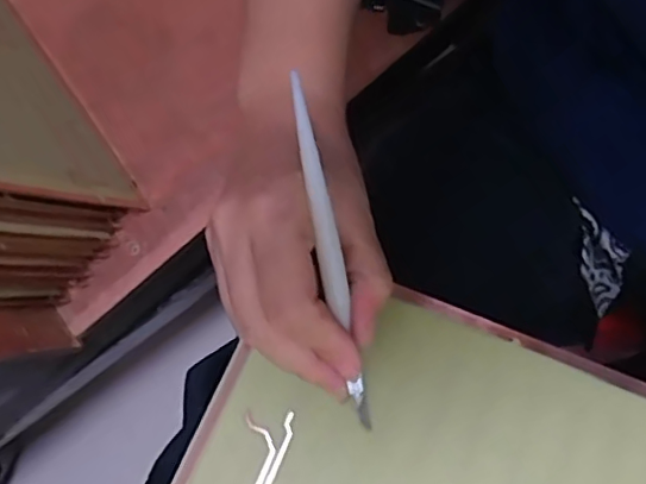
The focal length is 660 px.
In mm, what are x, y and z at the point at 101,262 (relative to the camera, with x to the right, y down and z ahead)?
(-176, 16, 528)

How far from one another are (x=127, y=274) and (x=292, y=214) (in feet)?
1.005

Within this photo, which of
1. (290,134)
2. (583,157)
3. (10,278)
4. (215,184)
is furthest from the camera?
(215,184)

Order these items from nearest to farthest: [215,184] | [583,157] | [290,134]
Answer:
[290,134], [583,157], [215,184]

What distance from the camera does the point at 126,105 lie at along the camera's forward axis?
0.559 meters

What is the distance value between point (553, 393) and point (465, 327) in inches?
1.88

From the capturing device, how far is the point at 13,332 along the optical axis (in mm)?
477

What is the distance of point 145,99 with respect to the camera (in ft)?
1.846

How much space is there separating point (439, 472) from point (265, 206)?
13.7 centimetres

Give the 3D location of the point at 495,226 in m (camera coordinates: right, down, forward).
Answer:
(0.109, -0.010, 0.417)

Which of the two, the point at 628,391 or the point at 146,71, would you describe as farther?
the point at 146,71

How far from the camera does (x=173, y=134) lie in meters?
0.547

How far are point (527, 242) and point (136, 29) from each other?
388 mm

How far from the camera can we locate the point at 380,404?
0.290 metres

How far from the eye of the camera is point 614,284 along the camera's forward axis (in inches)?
16.93

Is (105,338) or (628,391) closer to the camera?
(628,391)

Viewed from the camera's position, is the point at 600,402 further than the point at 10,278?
No

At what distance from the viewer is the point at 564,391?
0.966 feet

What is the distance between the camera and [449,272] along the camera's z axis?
42.0cm

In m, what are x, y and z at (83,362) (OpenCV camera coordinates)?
(-0.204, 0.103, 0.567)

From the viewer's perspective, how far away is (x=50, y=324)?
51.1 centimetres

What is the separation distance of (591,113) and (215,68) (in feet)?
1.053

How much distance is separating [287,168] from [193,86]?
0.328m
